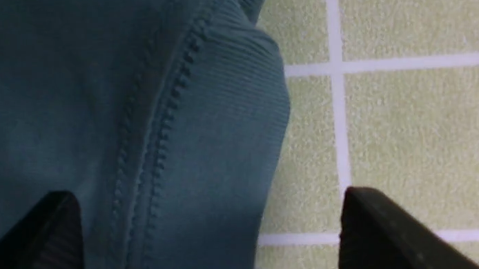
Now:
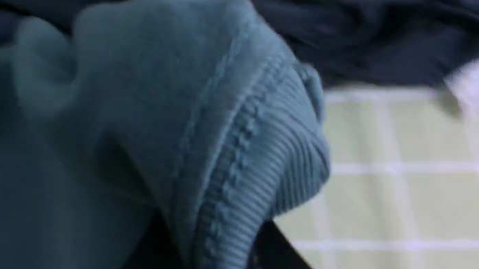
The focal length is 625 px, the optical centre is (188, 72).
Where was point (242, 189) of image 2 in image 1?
moved
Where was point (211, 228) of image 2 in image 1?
on the gripper
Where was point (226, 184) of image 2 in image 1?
moved
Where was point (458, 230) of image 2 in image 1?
out of view
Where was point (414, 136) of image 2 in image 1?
out of view
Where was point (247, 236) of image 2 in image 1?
on the gripper
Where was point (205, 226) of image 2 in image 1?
on the gripper
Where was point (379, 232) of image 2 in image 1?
out of view
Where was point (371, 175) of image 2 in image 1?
out of view
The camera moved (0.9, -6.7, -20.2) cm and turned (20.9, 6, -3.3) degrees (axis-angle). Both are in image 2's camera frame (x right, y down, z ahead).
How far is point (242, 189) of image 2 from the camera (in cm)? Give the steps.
Match in image 1: it moved, so can't triangulate
Estimated depth ≈ 8.7 cm
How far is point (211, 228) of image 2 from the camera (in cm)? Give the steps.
Match in image 1: it moves with the camera, so can't triangulate
Estimated depth ≈ 8.6 cm
